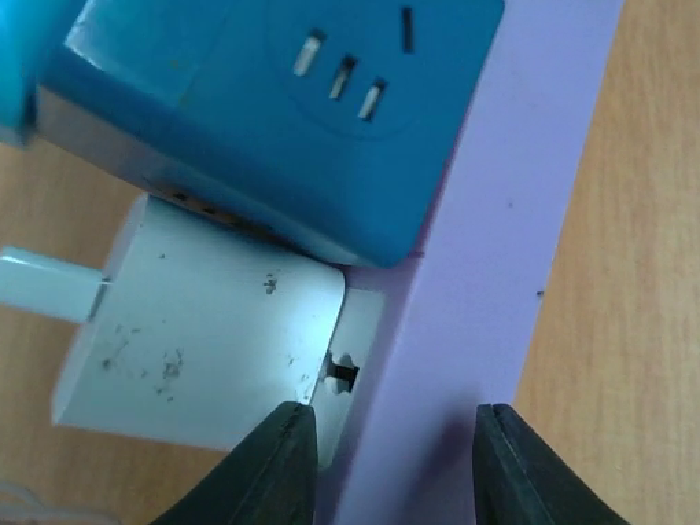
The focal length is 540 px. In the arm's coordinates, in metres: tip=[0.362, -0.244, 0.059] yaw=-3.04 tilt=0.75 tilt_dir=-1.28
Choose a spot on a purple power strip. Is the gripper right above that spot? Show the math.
Purple power strip: at (457, 323)
Spot straight below the gripper: (397, 433)
Error right in the picture: about 0.011 m
Error up in the picture: about 0.020 m
Picture right, in the arm's axes = (cos(yaw), sin(yaw)) = (cos(-3.04), sin(-3.04)) = (-0.995, -0.101)
Picture up, in the arm's axes = (-sin(yaw), cos(yaw)) = (0.101, -0.995)
Move = error right * picture right + error up * picture up = 0.011 * (-0.995, -0.101) + 0.020 * (0.101, -0.995) = (-0.009, -0.021) m
New position = tip + move = (0.362, -0.244) + (-0.009, -0.021) = (0.353, -0.265) m
Distance to move = sqrt((-0.009)^2 + (-0.021)^2) = 0.023 m
Lined up (within 0.02 m)? 0.023 >= 0.02, so no
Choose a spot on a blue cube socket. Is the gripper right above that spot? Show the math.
Blue cube socket: at (271, 72)
Spot straight below the gripper: (397, 433)
Error right in the picture: about -0.013 m
Error up in the picture: about 0.052 m
Picture right, in the arm's axes = (cos(yaw), sin(yaw)) = (cos(-3.04), sin(-3.04)) = (-0.995, -0.101)
Picture up, in the arm's axes = (-sin(yaw), cos(yaw)) = (0.101, -0.995)
Move = error right * picture right + error up * picture up = -0.013 * (-0.995, -0.101) + 0.052 * (0.101, -0.995) = (0.018, -0.050) m
New position = tip + move = (0.362, -0.244) + (0.018, -0.050) = (0.380, -0.294) m
Distance to move = sqrt(0.018^2 + (-0.050)^2) = 0.053 m
Lined up (within 0.02 m)? 0.053 >= 0.02, so no
